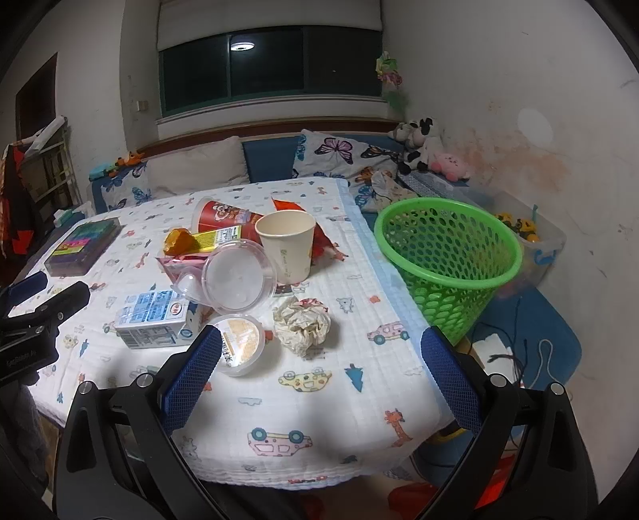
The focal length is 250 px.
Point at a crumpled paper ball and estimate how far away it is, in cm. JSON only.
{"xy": [302, 325], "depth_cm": 22.0}
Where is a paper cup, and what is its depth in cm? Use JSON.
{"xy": [288, 246], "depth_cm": 29.2}
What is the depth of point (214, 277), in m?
0.267
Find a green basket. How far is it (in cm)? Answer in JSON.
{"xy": [447, 256], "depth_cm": 51.7}
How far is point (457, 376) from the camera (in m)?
0.071
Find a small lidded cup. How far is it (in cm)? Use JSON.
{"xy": [239, 344], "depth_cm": 22.0}
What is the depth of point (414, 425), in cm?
17.5
